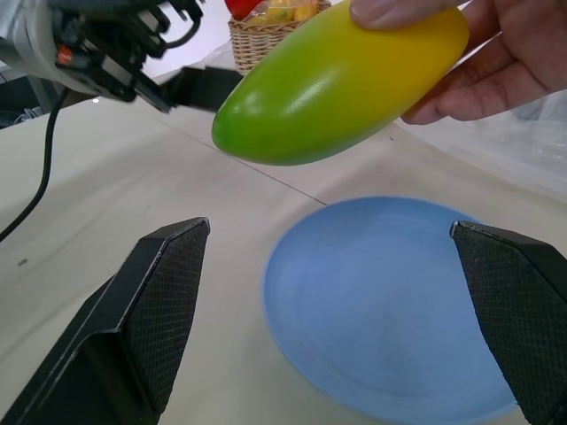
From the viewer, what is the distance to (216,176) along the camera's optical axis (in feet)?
1.403

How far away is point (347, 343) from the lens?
0.234m

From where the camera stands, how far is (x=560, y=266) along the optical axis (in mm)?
68

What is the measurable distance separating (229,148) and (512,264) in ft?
0.356

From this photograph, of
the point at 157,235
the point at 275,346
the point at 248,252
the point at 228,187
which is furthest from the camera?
the point at 228,187

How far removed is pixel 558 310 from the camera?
0.202 ft

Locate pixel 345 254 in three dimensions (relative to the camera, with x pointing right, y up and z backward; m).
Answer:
(0.057, -0.036, -0.299)

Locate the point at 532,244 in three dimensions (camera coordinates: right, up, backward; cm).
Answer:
(5.4, -0.7, -7.4)

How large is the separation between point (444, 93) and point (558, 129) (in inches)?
11.65

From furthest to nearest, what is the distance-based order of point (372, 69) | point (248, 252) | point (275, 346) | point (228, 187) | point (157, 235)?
1. point (228, 187)
2. point (248, 252)
3. point (275, 346)
4. point (372, 69)
5. point (157, 235)

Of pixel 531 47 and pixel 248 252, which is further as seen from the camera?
pixel 248 252

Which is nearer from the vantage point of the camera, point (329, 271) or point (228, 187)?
point (329, 271)

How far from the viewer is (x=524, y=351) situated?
7.0 centimetres

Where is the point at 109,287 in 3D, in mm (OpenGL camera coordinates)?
(-31, -14, -64)

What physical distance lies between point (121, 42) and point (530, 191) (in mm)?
382

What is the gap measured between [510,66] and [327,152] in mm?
92

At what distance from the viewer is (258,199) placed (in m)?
0.382

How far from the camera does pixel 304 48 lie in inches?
5.01

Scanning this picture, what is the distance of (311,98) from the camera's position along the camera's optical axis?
12.3 centimetres

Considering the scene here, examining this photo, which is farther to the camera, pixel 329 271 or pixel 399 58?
pixel 329 271

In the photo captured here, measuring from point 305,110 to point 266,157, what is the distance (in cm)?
2.7

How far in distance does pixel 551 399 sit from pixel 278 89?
0.368 ft

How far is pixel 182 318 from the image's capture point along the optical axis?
0.079m
